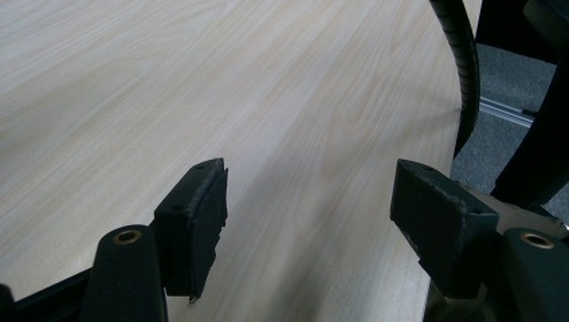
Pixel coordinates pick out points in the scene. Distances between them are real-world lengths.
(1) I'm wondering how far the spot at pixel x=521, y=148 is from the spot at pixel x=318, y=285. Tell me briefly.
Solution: Approximately 34.3 centimeters.
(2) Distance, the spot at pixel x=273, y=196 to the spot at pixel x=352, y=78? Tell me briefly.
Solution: Best guess: 12.4 centimeters.
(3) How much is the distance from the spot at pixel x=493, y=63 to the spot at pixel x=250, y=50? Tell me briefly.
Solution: Looks like 146.5 centimeters.
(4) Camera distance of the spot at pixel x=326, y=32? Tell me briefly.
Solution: Around 26.8 centimeters.
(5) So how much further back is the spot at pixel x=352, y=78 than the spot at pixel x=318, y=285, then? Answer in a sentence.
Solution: The gap is 9.2 centimeters.
